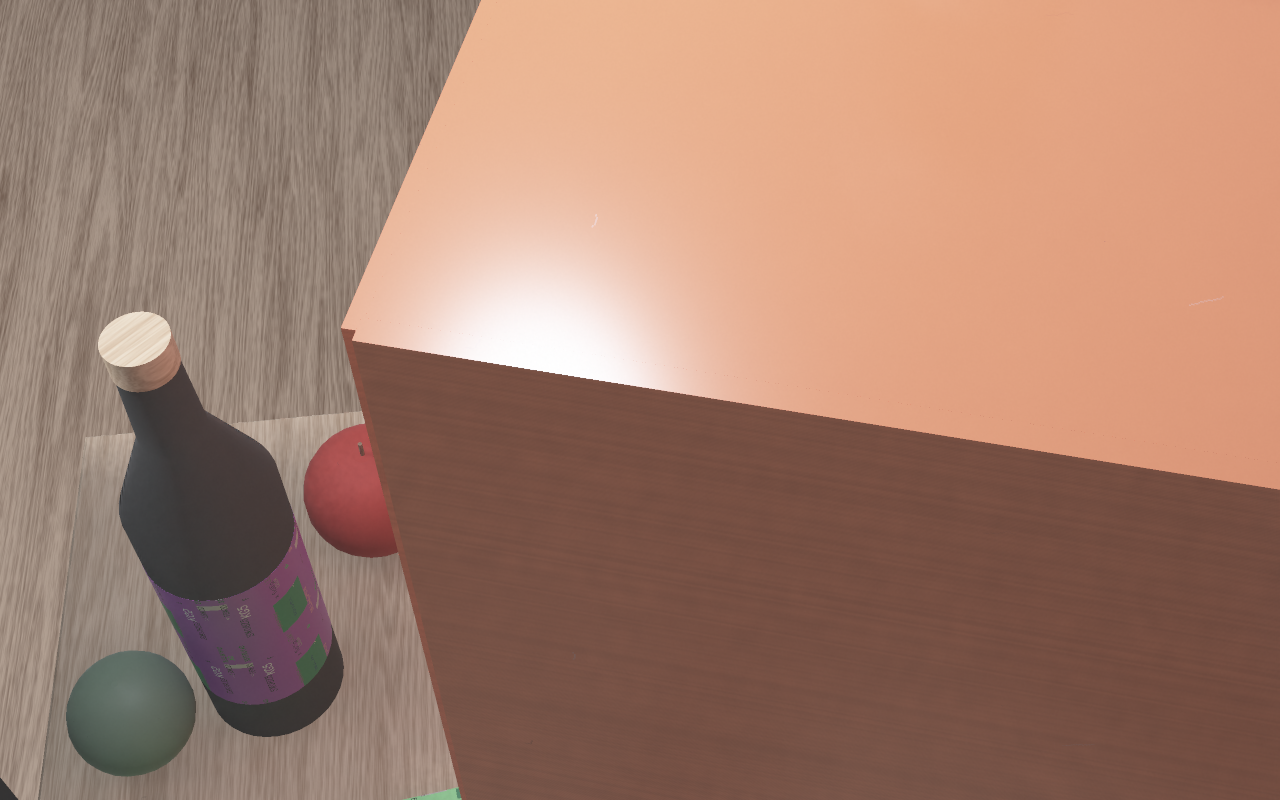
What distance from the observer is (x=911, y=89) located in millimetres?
361

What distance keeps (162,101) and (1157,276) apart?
227.7cm

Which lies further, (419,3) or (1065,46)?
(419,3)

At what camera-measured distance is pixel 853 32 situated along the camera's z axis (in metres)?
0.374

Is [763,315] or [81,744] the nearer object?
[763,315]

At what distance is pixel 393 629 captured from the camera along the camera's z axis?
90.6cm

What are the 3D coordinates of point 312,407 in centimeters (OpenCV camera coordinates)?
(-42.7, 1.0, 203.3)

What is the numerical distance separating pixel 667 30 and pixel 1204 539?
0.559ft

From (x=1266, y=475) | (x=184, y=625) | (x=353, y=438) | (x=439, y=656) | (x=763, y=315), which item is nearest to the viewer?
(x=1266, y=475)

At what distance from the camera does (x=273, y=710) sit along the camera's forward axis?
84.3 centimetres

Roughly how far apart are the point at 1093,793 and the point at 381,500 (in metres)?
0.549

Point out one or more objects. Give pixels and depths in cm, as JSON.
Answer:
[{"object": "bottle", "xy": [219, 543], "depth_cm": 71.8}]

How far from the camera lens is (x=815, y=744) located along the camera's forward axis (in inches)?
16.41

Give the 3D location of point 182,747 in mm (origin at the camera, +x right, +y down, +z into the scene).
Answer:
(-246, 187, 838)

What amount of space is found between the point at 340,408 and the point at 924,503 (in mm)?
1770

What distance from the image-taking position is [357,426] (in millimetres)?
915

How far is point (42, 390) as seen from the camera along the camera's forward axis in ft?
6.744

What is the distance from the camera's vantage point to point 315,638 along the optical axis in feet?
2.715
